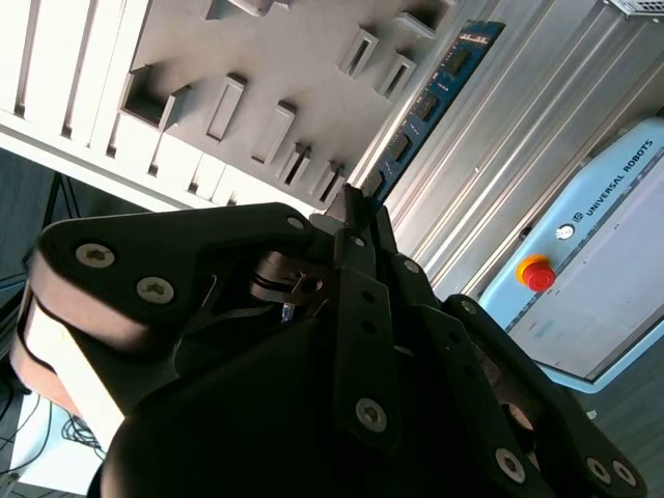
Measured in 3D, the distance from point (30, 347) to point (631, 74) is 460 mm.
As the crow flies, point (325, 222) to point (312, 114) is 249 mm.
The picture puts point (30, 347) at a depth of 84 mm.
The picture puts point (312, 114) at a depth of 364 mm.
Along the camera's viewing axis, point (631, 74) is 358 mm out.
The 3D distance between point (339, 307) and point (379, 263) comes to 48 mm.
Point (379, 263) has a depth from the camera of 134 mm.
